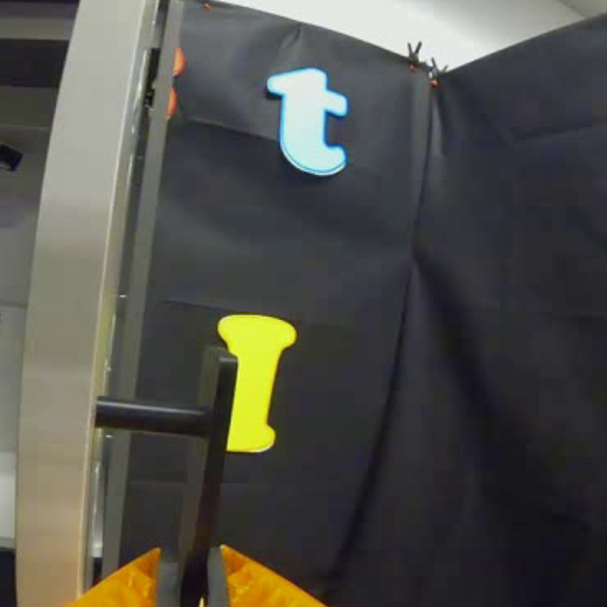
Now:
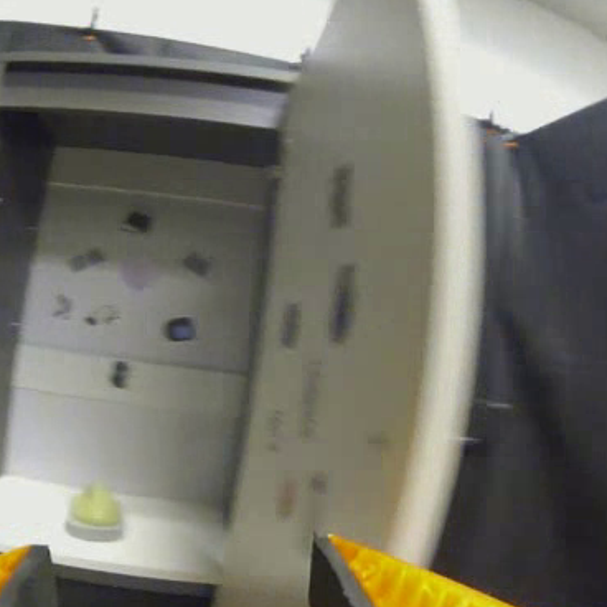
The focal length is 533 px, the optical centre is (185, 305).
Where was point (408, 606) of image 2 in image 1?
on the gripper
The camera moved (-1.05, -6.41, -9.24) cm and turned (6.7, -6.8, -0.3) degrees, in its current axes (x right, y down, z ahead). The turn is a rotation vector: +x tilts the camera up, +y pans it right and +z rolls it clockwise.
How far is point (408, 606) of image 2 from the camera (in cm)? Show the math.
Match in image 1: it moves with the camera, so can't triangulate
Depth ≈ 8.7 cm
